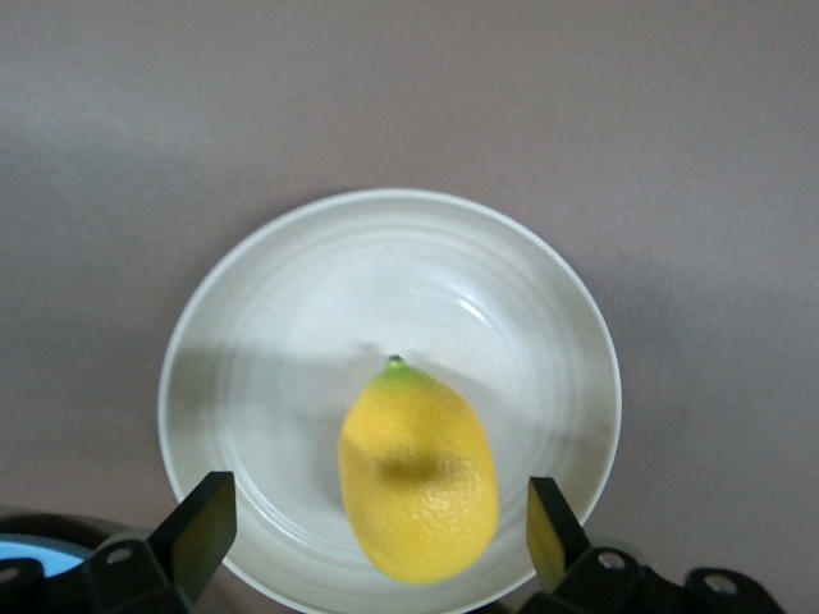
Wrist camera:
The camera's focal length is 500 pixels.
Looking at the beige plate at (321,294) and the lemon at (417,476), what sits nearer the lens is the lemon.
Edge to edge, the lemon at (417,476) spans 6.1 cm.
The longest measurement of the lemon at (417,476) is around 9.0 cm.
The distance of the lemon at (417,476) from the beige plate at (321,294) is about 8.7 cm.
